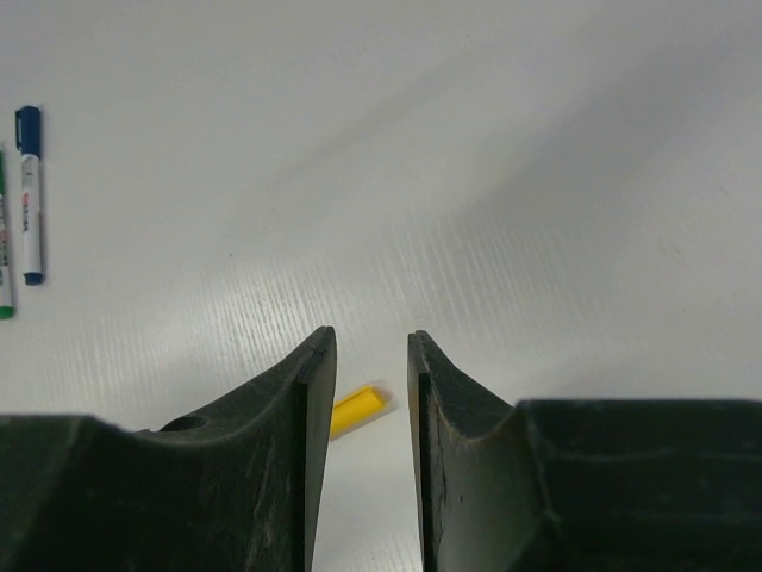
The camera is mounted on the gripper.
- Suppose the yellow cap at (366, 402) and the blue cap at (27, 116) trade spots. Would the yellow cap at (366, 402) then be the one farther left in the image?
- yes
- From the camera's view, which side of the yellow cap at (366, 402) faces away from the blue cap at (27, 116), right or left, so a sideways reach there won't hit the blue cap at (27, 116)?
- right
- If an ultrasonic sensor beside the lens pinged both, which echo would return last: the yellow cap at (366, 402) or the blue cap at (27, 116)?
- the blue cap
